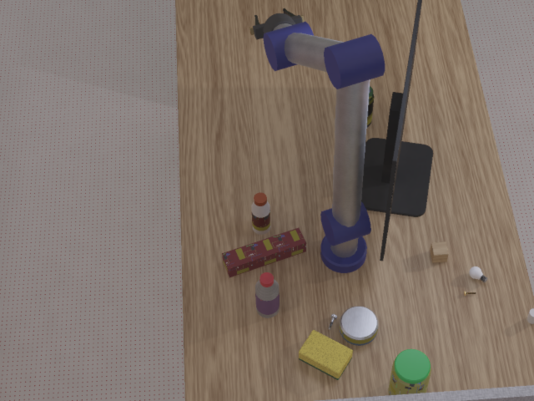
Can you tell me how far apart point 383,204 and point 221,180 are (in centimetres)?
40.0

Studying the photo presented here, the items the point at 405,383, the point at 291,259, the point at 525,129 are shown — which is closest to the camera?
the point at 405,383

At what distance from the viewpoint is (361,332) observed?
2.304 metres

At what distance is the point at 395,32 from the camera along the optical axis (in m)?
2.875

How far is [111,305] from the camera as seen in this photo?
11.385ft

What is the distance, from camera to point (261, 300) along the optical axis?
2.311 m

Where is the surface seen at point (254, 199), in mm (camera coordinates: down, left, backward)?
(-3, 28, -2414)

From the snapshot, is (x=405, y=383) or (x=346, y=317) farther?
(x=346, y=317)

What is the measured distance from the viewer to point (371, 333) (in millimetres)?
2303

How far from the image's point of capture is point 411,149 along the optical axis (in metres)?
2.626

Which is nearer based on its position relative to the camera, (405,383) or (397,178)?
(405,383)

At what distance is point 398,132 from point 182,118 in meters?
0.779

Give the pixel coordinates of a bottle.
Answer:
(260, 214)

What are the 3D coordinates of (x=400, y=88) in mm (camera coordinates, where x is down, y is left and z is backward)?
(-291, -350, -2756)

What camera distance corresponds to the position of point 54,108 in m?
3.968

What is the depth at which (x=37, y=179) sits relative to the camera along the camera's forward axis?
12.390 ft

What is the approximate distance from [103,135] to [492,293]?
6.280 ft

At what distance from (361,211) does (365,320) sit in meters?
0.239
